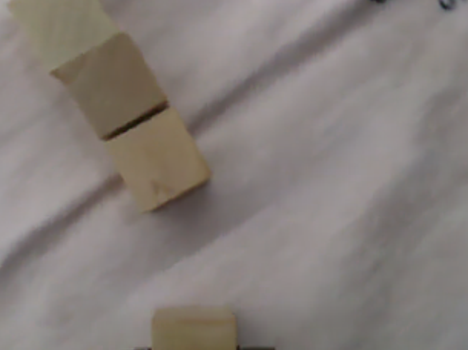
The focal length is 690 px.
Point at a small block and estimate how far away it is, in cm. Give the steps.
Position in the image: (158, 158)
Endpoints: (138, 124), (177, 195)
Size in pixels = √((177 − 138)² + (195 − 124)²) = 81 px
Physical size ≈ 3.0 cm
Distance from the camera = focal length × physical size / size in pixels = 690 × 3.0 / 81 = 25.6 cm
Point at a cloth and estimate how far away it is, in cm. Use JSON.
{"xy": [435, 229], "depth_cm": 28.5}
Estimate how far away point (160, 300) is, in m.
0.28
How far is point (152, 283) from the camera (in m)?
0.28
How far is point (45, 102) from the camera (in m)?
0.28
